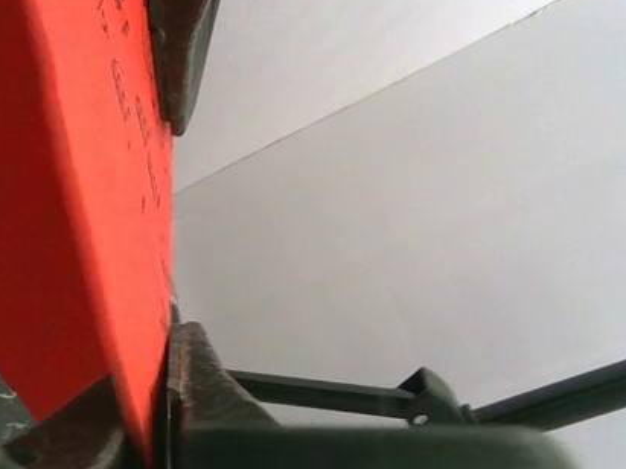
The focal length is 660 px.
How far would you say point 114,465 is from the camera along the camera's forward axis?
6.6 cm

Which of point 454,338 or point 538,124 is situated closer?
point 454,338

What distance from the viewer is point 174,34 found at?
13.7cm

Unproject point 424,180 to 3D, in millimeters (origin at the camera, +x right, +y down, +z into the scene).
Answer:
(124, -62, 795)

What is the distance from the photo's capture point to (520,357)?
0.692 metres

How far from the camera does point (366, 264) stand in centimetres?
77.3

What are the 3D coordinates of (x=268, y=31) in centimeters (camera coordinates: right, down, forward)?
(-4.8, -21.0, 69.3)

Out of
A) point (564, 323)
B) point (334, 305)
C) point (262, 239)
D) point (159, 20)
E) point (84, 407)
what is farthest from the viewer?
point (262, 239)

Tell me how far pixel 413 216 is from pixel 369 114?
0.153 metres

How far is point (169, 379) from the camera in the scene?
0.343ft

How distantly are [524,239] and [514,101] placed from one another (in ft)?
0.558

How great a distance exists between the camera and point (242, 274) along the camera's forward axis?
81.1 cm

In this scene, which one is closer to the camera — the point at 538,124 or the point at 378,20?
the point at 378,20

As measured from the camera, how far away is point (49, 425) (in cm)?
8.1

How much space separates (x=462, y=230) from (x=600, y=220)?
0.133 metres

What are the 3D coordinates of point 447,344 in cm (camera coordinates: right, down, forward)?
(13.6, 11.5, 71.5)

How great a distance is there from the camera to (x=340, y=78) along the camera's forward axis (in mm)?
801

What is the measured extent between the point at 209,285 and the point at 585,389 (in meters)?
0.569

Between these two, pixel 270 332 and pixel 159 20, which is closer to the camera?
pixel 159 20

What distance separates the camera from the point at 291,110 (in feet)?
2.697

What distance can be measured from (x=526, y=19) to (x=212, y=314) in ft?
1.665

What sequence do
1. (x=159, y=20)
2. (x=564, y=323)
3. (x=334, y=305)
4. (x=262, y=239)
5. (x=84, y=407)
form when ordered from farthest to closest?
(x=262, y=239), (x=334, y=305), (x=564, y=323), (x=159, y=20), (x=84, y=407)

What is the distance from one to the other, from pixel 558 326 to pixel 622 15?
36.6 cm
